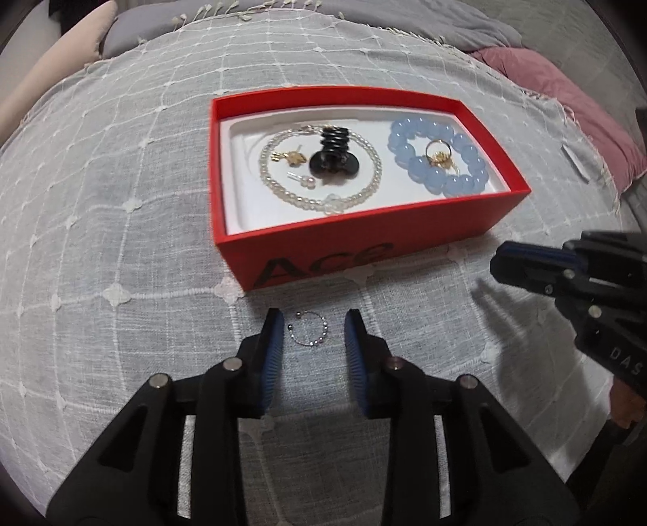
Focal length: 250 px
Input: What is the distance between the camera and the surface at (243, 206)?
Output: approximately 10.5 centimetres
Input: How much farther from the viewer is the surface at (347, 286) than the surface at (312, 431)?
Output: approximately 3.5 centimetres
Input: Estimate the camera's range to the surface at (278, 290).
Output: approximately 12.9 centimetres
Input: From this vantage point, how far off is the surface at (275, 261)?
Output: approximately 10.1 centimetres
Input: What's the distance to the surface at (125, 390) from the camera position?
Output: approximately 9.2 centimetres
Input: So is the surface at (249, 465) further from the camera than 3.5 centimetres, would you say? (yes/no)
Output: yes
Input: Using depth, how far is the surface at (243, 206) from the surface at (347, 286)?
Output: approximately 6.8 centimetres
